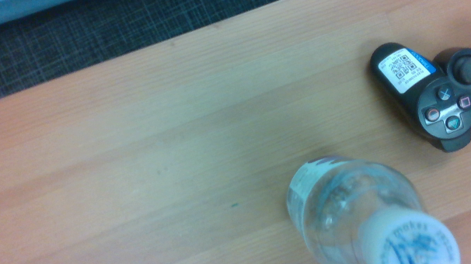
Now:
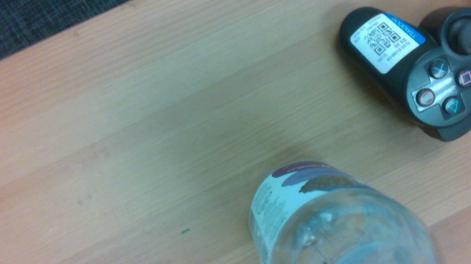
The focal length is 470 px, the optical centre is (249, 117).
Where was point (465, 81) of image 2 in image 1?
[464, 105]
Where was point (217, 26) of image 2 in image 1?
[275, 48]
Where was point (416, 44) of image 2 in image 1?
[428, 73]
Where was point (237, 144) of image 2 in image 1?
[281, 140]
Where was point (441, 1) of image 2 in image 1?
[455, 44]
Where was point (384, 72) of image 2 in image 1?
[402, 92]
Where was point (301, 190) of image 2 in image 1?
[330, 163]
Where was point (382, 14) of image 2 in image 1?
[404, 48]
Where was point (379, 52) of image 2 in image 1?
[399, 76]
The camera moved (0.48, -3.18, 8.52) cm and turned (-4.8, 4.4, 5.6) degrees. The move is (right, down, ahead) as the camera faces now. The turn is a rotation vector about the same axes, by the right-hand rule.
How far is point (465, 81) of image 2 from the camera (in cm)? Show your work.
Match in image 1: (464, 105)
Lens distortion: small
Without the rotation = (464, 105) rotated by (4.8, -4.4, -5.6) degrees = (419, 48)
Disparity in x = 419 - 465 = -46 px
Pixels from centre = 419 - 249 = 170 px
Depth = (focal length · move right - pixels from centre · move ahead) / disparity = (470 · 0.48 - 170 · 8.52) / (-46) = (225.6 - 1448.4) / (-46) = -1222.8 / (-46) = 26.6 cm
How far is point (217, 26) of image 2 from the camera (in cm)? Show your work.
Match in image 1: (275, 48)
Lens distortion: small
Without the rotation = (275, 48) rotated by (4.8, -4.4, -5.6) degrees = (230, 7)
Disparity in y = 7 - 26 = -19 px
Pixels from centre = 7 - 117 = -110 px
Depth = (focal length · move down - pixels from centre · move ahead) / disparity = (470 · (-3.18) - (-110) · 8.52) / (-19) = (-1494.6 - (-937.2)) / (-19) = -557.4 / (-19) = 29.3 cm
